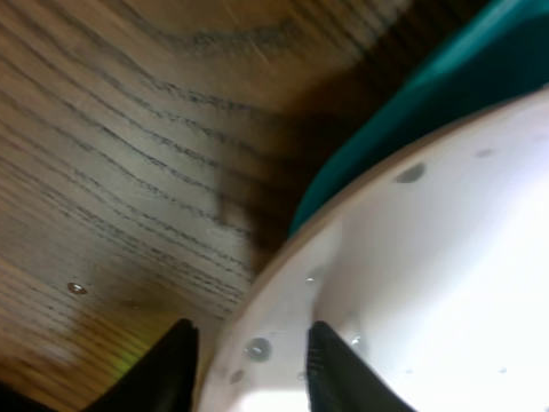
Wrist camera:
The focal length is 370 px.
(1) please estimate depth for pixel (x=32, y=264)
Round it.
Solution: Estimated at 12 centimetres.
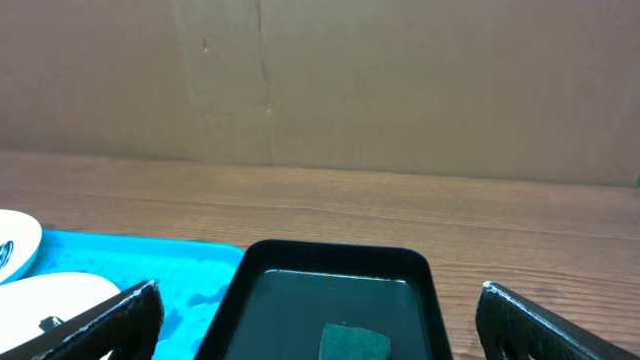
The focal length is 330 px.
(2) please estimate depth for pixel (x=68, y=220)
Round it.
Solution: Estimated at 47 centimetres.
